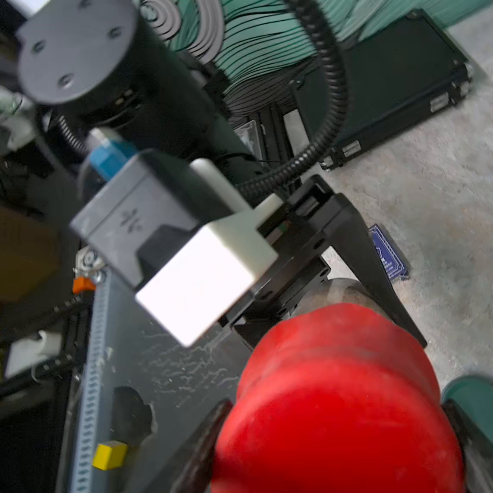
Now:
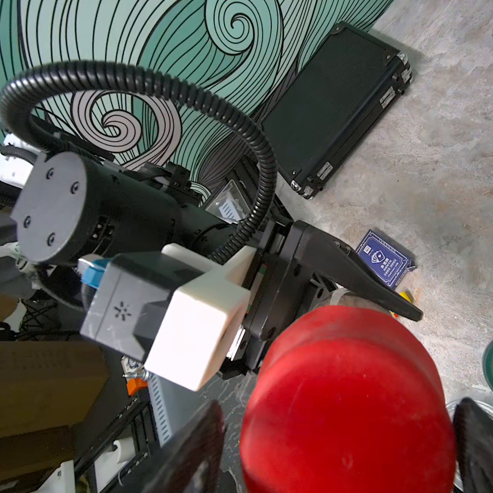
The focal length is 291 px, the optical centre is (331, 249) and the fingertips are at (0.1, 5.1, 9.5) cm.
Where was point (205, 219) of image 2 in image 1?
[232, 142]
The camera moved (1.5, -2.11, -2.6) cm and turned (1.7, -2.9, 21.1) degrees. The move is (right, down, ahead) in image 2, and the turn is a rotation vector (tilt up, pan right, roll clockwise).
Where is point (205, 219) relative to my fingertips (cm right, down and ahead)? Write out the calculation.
Same point in image 1: (232, 142)
Lens distortion: small, but non-square pixels can throw off triangulation
Depth ≈ 21.3 cm
Right of the camera ≈ -9.2 cm
Down from the camera ≈ -2.0 cm
Offset = (right, down, depth) − fingertips = (-9.2, -2.0, 21.3) − (0.1, 5.1, 9.5) = (-9.3, -7.1, 11.8) cm
Between the fingers? no
